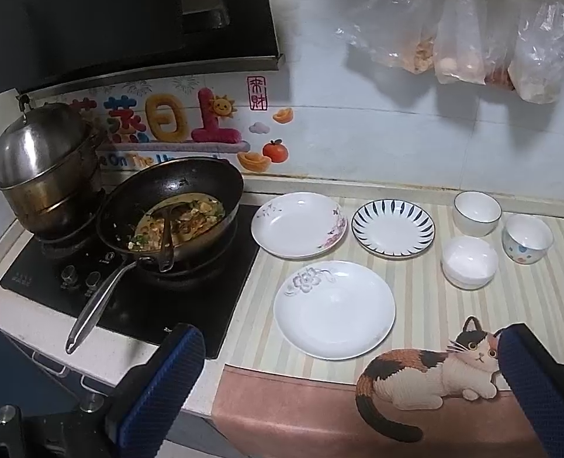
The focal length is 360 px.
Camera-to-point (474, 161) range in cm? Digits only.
71.6

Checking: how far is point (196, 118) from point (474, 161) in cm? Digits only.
66.4

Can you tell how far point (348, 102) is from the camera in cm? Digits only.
71.0

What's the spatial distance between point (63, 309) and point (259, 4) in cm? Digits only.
72.3

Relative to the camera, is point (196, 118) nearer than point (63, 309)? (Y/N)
N

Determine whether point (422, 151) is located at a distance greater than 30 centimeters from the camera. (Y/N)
Y

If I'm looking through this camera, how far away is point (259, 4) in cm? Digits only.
50.3

